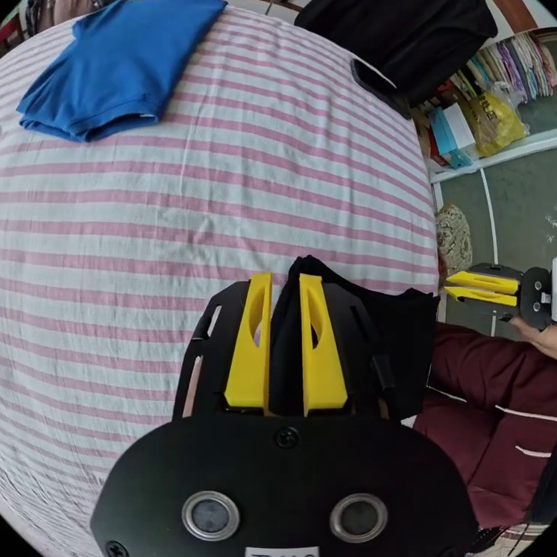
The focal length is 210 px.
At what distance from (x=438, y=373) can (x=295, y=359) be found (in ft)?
1.878

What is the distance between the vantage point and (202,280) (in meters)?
0.216

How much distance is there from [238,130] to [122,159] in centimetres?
14.2

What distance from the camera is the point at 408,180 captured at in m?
0.333

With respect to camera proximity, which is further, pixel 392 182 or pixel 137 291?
pixel 392 182

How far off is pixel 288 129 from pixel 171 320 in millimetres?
277

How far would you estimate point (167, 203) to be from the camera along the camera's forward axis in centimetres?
19.7

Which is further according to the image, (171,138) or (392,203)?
(392,203)

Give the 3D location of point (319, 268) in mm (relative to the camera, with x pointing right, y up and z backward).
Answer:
(48, 11, -242)

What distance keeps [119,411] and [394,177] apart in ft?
1.771

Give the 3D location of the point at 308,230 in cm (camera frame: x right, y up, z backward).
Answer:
(3.7, 6.1, -25.8)

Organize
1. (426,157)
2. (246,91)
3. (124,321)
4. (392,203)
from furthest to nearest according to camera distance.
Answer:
(426,157), (392,203), (246,91), (124,321)

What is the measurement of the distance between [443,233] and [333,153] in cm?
100.7

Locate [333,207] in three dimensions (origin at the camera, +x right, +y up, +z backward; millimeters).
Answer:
(75, 96, -270)

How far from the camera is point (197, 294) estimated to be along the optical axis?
0.215 metres

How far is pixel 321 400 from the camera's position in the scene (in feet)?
0.201

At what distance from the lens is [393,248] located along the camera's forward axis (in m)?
0.316

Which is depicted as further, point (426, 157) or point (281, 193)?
point (426, 157)

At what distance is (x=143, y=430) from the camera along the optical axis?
0.186 meters

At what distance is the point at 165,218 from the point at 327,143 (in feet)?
0.794

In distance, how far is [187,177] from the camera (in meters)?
0.203

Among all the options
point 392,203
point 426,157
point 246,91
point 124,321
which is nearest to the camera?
point 124,321

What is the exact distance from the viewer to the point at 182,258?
0.680 feet
